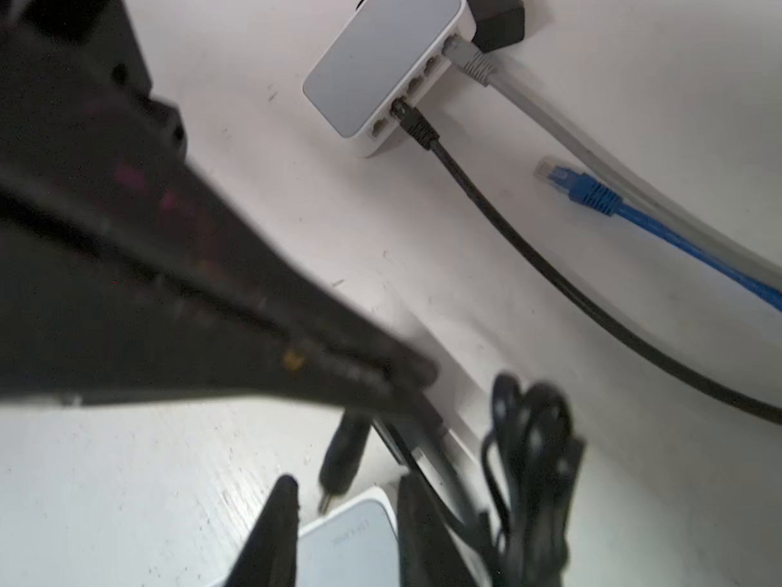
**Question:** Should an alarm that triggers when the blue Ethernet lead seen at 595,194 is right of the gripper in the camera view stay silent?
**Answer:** No

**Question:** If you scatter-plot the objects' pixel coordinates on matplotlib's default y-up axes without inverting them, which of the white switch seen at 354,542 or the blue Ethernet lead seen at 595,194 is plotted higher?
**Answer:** The white switch

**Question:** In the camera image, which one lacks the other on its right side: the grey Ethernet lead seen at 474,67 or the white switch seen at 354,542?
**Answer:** The grey Ethernet lead

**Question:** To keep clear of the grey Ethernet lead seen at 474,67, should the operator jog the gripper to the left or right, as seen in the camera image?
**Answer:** Left

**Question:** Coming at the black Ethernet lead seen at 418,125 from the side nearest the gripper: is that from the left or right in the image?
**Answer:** Left

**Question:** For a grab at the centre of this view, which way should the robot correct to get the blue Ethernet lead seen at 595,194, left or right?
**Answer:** Right

